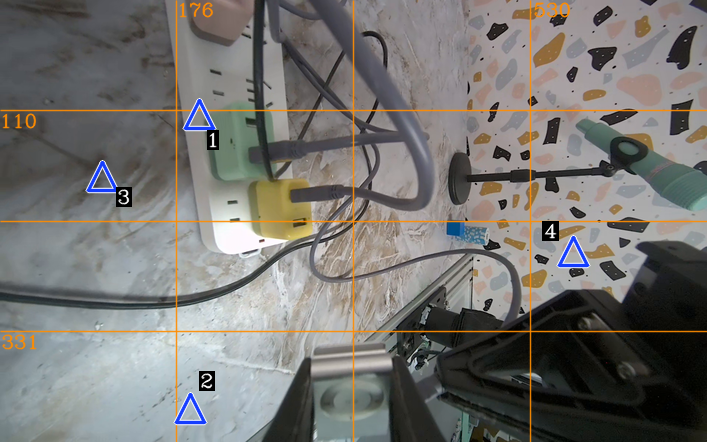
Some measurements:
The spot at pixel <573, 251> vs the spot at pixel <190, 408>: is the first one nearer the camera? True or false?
False.

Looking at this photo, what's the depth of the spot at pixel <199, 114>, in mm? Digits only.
165

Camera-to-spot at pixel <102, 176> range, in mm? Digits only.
155

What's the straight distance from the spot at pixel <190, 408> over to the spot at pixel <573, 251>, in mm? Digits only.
786

